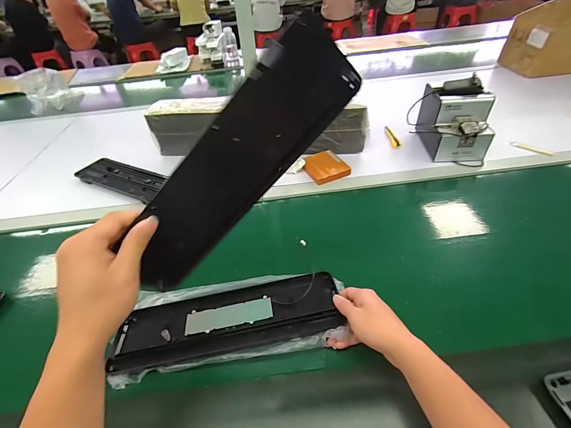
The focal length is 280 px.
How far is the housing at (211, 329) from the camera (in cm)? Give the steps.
Edges: (105, 368), (344, 317)
True size ≈ 39.7 cm
Size in pixels = √((344 - 105)² + (368 - 317)²) = 244 px
Depth = focal length · true size / size in pixels = 280 · 39.7 / 244 = 45.6 cm
